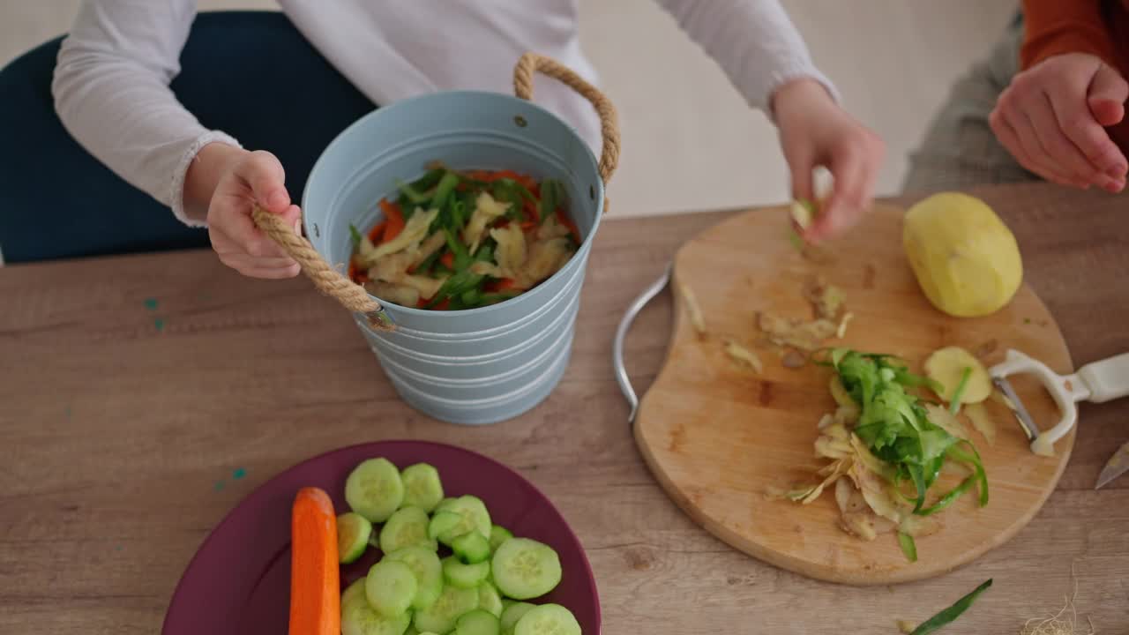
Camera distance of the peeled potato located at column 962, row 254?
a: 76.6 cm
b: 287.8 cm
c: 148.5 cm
a
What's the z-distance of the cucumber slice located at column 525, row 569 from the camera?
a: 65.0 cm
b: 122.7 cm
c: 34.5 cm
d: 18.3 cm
a
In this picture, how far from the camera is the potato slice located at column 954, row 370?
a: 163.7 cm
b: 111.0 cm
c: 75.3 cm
c
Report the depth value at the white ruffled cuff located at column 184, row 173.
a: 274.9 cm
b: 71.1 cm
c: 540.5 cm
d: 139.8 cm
b
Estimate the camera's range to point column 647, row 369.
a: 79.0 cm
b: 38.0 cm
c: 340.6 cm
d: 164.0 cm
a
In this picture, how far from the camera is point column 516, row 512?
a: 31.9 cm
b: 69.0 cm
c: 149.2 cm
b
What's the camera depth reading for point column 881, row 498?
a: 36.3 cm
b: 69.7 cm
b
